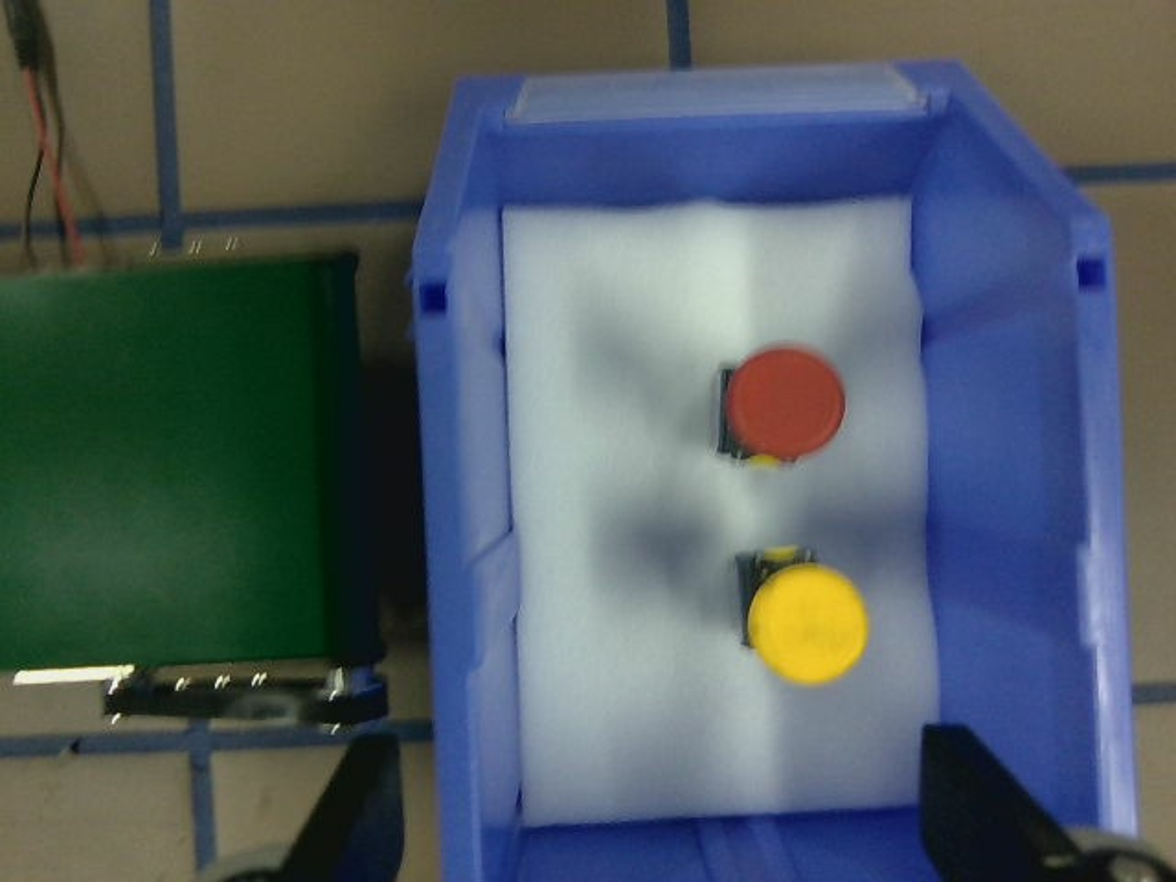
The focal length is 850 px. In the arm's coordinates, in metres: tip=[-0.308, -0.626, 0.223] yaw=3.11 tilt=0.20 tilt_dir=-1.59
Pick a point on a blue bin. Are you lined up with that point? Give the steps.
Blue bin: at (1011, 248)
Where the gripper would land: (626, 624)
Error right in the picture ≈ 0.129 m
Error up in the picture ≈ 0.129 m
Picture right, in the arm's axes = (cos(yaw), sin(yaw)) = (cos(3.11), sin(3.11)) = (-1.000, 0.032)
Picture up, in the arm's axes = (-sin(yaw), cos(yaw)) = (-0.032, -1.000)
Move = error right * picture right + error up * picture up = 0.129 * (-1.000, 0.032) + 0.129 * (-0.032, -1.000) = (-0.133, -0.125) m
New position = tip + move = (-0.308, -0.626) + (-0.133, -0.125) = (-0.441, -0.751) m
Length of the move = sqrt((-0.133)^2 + (-0.125)^2) = 0.183 m
Lined up (within 0.02 m)? 0.183 >= 0.02, so no
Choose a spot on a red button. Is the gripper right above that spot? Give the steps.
Red button: at (785, 395)
Where the gripper would land: (626, 624)
Error right in the picture ≈ 0.050 m
Error up in the picture ≈ 0.082 m
Picture right, in the arm's axes = (cos(yaw), sin(yaw)) = (cos(3.11), sin(3.11)) = (-1.000, 0.032)
Picture up, in the arm's axes = (-sin(yaw), cos(yaw)) = (-0.032, -1.000)
Move = error right * picture right + error up * picture up = 0.050 * (-1.000, 0.032) + 0.082 * (-0.032, -1.000) = (-0.053, -0.080) m
New position = tip + move = (-0.308, -0.626) + (-0.053, -0.080) = (-0.361, -0.706) m
Length of the move = sqrt((-0.053)^2 + (-0.080)^2) = 0.096 m
Lined up (within 0.02 m)? 0.096 >= 0.02, so no
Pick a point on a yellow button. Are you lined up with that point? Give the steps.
Yellow button: at (805, 616)
Where the gripper would land: (626, 624)
Error right in the picture ≈ 0.056 m
Error up in the picture ≈ 0.011 m
Picture right, in the arm's axes = (cos(yaw), sin(yaw)) = (cos(3.11), sin(3.11)) = (-1.000, 0.032)
Picture up, in the arm's axes = (-sin(yaw), cos(yaw)) = (-0.032, -1.000)
Move = error right * picture right + error up * picture up = 0.056 * (-1.000, 0.032) + 0.011 * (-0.032, -1.000) = (-0.056, -0.009) m
New position = tip + move = (-0.308, -0.626) + (-0.056, -0.009) = (-0.364, -0.635) m
Length of the move = sqrt((-0.056)^2 + (-0.009)^2) = 0.057 m
Lined up (within 0.02 m)? 0.057 >= 0.02, so no
